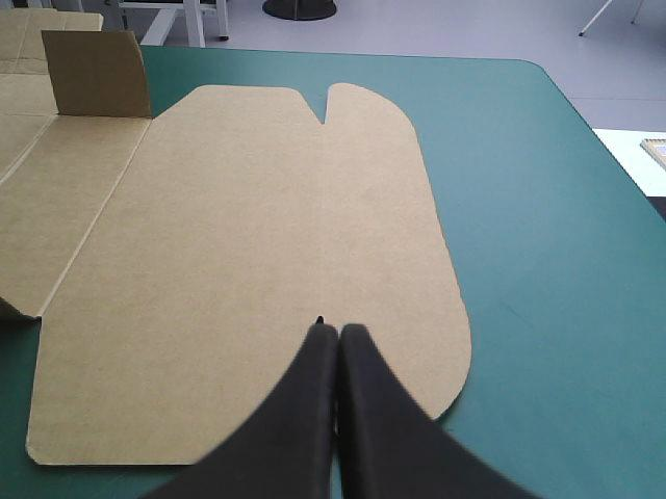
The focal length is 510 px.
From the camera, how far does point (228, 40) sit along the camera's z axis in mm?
2565

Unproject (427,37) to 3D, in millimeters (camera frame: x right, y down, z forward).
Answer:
(501, -989, 2722)

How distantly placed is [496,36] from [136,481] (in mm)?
2947

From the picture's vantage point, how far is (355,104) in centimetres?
59.6

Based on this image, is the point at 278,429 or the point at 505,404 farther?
the point at 505,404

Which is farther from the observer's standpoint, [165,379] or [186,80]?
[186,80]

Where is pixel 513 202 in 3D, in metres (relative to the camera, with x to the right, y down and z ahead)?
(0.163, -0.021, 0.462)

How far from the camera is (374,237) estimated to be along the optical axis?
411mm

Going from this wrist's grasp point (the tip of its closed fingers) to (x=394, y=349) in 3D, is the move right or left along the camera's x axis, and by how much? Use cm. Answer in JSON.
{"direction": "right", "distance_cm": 3.9}

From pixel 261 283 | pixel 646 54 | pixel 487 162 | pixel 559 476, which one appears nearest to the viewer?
pixel 559 476

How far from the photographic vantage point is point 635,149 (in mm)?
953

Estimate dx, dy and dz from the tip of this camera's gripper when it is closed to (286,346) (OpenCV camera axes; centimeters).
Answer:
(-3.0, 4.4, 20.2)

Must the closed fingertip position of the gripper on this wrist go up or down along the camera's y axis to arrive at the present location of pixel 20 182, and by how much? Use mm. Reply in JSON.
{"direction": "up", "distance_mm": 68}

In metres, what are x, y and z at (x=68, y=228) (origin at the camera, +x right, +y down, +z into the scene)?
(-0.202, 0.002, 0.397)

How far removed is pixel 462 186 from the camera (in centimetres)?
47.7

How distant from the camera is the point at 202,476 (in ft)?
0.206

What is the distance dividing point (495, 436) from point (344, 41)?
257.1 cm

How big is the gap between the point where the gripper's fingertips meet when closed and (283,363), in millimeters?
201

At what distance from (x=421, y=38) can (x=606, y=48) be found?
0.977 meters

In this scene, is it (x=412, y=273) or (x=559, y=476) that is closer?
(x=559, y=476)

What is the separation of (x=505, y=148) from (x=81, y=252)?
0.408 metres

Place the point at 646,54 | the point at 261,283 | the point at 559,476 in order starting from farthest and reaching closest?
the point at 646,54 → the point at 261,283 → the point at 559,476

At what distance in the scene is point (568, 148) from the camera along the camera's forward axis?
54.4cm

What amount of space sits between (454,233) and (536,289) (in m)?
0.078

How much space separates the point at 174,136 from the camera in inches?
20.38

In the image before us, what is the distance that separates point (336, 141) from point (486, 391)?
29.9 cm

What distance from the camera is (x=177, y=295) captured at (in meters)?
0.351
